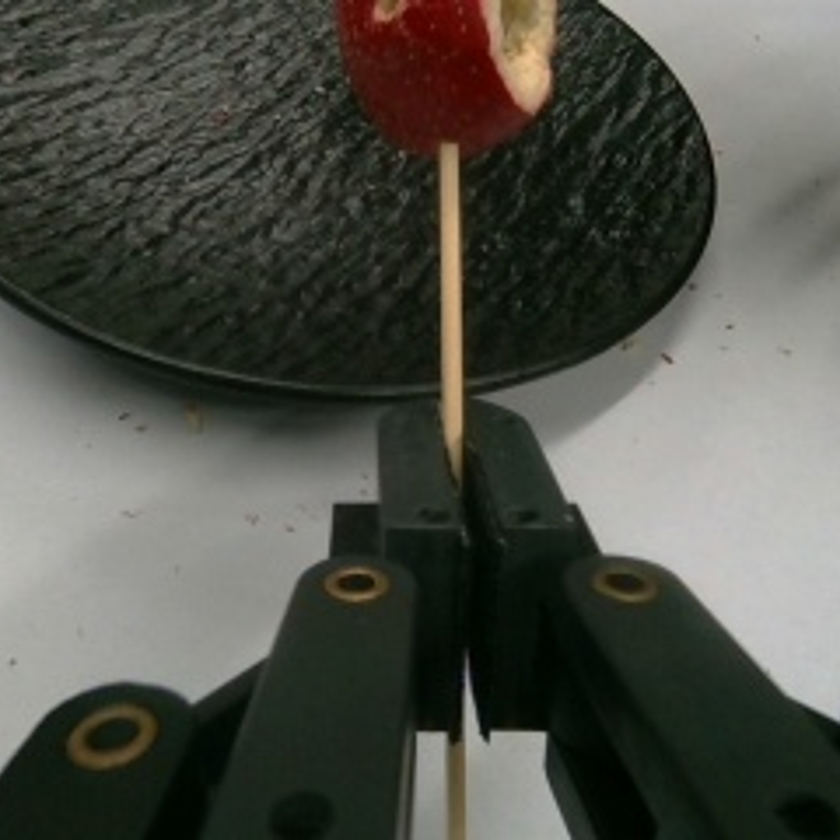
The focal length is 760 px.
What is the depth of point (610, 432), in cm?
17.3
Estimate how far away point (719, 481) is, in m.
0.170
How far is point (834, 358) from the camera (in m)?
0.197
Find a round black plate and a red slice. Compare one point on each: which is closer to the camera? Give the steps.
Round black plate: pixel (152, 176), depth ~ 18.4 cm
Red slice: pixel (446, 57), depth ~ 8.6 cm
Compare the depths: 8.6 < 18.4
Answer: red slice
